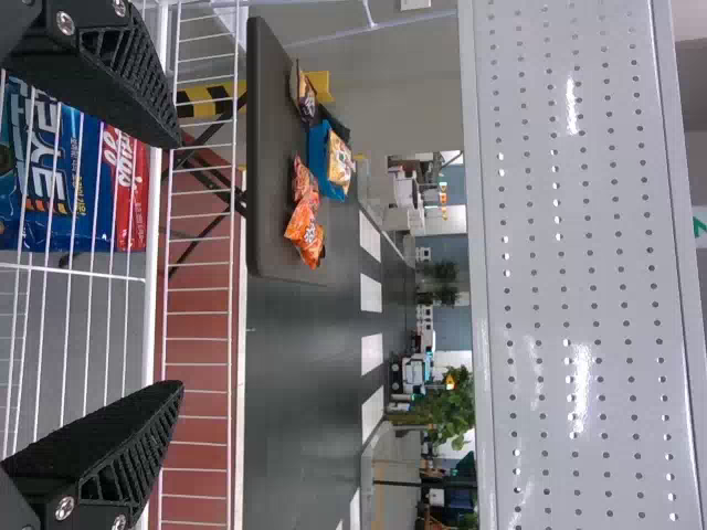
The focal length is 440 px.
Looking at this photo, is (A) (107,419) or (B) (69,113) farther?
(B) (69,113)

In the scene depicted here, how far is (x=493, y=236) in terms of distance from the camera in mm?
401

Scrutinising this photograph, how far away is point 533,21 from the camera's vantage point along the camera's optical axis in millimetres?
415

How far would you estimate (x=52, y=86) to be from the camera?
10.8 centimetres

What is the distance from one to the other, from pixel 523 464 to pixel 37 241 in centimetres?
49.5

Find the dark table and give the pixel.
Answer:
(272, 166)

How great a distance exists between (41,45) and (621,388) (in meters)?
0.430

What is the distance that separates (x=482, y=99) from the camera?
1.370ft

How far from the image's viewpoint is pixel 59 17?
88 mm

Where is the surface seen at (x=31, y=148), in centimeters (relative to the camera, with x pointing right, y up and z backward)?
(-30.7, 10.7, -40.5)

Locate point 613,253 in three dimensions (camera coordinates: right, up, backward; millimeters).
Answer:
(224, 8, -380)

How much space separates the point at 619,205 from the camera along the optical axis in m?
0.384

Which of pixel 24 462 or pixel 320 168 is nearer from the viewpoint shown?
pixel 24 462

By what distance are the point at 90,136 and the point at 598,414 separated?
54.7 cm

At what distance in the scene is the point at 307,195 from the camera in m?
1.445

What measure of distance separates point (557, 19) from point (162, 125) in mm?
420

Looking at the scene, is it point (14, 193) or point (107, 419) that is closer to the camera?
point (107, 419)

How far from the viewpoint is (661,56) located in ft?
1.291
